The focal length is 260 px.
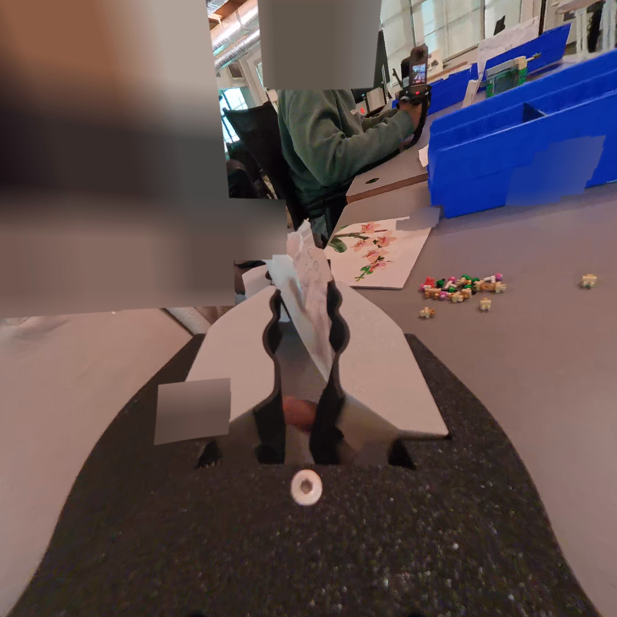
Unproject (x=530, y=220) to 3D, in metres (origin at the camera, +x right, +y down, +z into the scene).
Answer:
(0.278, -0.110, 0.324)

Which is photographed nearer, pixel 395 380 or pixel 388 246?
pixel 395 380

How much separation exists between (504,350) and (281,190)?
0.940m

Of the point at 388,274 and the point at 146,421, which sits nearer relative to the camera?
the point at 146,421

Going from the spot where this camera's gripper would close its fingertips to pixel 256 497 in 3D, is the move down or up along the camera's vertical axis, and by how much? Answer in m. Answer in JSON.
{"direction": "down", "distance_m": 0.045}

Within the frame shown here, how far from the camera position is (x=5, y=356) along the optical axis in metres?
0.194

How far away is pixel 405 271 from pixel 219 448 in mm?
323

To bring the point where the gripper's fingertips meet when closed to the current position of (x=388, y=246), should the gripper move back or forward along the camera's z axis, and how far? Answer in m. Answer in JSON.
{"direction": "forward", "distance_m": 0.261}

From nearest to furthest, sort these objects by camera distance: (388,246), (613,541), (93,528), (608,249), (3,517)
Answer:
(93,528), (613,541), (3,517), (608,249), (388,246)

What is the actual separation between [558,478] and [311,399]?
167 millimetres

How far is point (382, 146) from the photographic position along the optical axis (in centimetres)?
74.2

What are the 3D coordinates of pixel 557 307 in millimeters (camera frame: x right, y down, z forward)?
(213, -1, 222)

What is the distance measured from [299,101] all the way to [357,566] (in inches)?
36.56

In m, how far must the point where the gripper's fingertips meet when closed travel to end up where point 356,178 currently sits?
0.738

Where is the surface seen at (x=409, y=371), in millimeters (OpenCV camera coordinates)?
(31, 19, 79)

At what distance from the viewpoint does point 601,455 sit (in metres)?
0.143

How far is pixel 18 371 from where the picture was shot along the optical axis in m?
0.193

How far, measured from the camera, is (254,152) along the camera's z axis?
0.906 meters

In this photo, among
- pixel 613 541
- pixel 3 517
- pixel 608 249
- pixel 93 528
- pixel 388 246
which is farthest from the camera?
pixel 388 246

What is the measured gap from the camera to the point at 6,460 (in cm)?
16.8

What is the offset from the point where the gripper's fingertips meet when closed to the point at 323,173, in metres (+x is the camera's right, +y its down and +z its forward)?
(0.046, -0.396, 0.637)

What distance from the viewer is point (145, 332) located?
0.268 metres

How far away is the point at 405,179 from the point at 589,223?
369mm

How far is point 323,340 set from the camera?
0.148 metres

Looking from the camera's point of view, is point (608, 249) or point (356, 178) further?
point (356, 178)

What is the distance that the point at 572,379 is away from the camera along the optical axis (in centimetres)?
17.6

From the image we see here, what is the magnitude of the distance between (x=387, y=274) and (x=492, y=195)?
191mm
